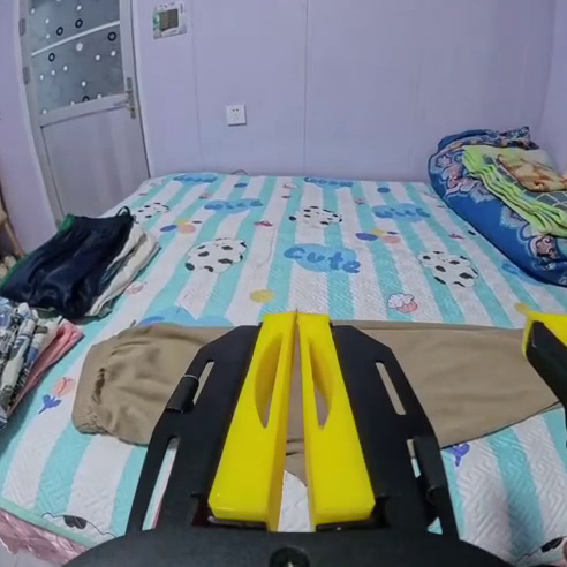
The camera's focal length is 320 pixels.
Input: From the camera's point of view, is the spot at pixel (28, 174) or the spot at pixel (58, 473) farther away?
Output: It's the spot at pixel (28, 174).
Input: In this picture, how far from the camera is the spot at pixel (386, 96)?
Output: Looks like 1.50 m.
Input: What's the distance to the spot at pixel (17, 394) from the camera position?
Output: The spot at pixel (17, 394) sits about 0.47 m away.
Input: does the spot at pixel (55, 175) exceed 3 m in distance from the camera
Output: no
